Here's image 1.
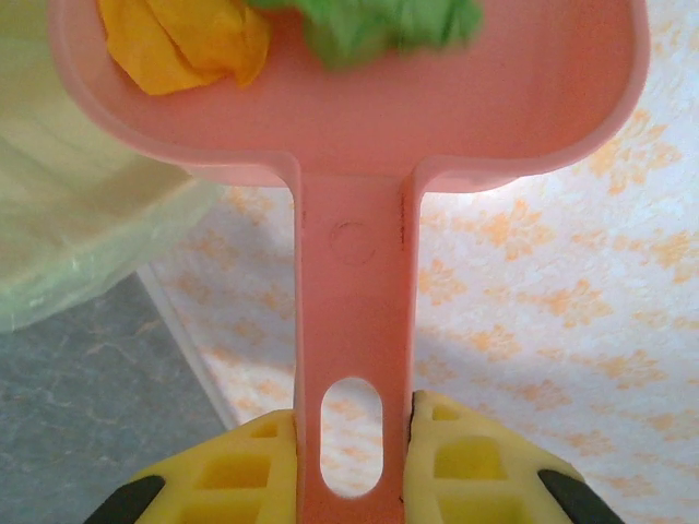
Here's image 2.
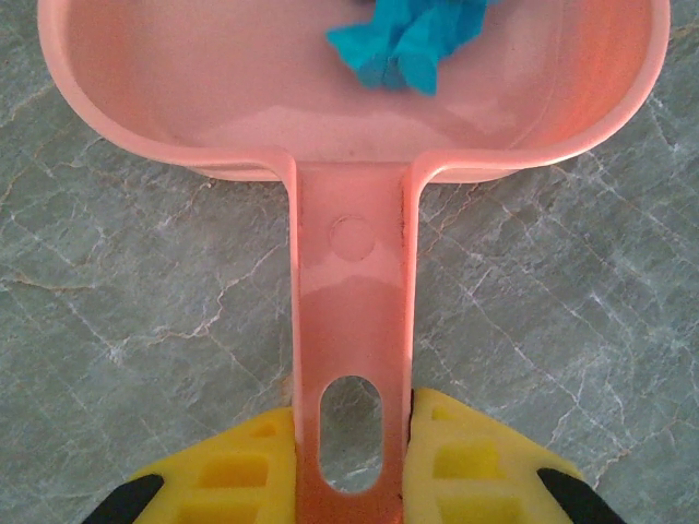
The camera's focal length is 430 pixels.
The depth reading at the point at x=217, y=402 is 123 mm.
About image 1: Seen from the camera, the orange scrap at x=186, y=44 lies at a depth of 115 mm.
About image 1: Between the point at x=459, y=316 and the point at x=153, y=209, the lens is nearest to the point at x=153, y=209.
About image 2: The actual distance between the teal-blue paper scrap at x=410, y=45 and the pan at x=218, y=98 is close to 55 mm.
